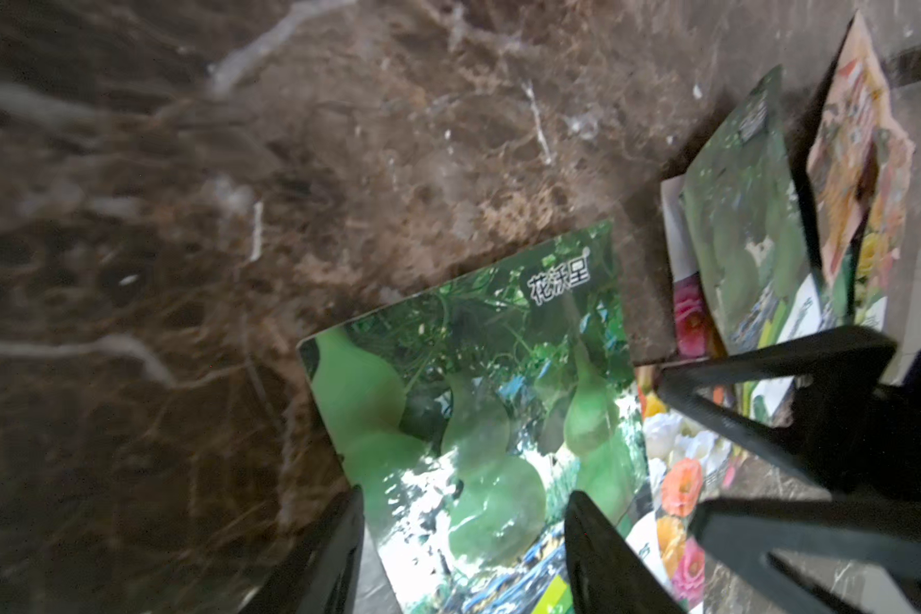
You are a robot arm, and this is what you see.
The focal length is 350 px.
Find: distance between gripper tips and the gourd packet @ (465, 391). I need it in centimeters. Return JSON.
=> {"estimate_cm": 3}
